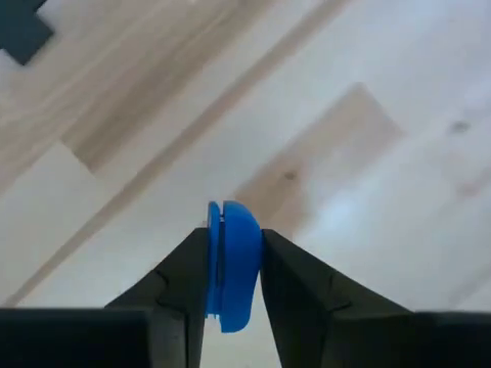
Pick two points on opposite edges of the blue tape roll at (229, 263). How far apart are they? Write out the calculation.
Actual size ~ 3.9 cm
Edge pixels: (232, 332), (235, 202)
Size in pixels = sqrt((235 - 232)**2 + (332 - 202)**2) = 130 px
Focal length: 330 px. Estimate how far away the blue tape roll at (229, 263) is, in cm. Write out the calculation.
Distance = focal length * actual size / size in pixels = 330 * 3.9 / 130 = 9.9 cm
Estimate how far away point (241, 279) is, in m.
0.094
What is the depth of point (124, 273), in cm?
18.4
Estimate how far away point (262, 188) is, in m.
0.178
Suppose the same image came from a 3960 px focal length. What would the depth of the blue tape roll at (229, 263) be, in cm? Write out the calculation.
Distance = focal length * actual size / size in pixels = 3960 * 3.9 / 130 = 118.8 cm
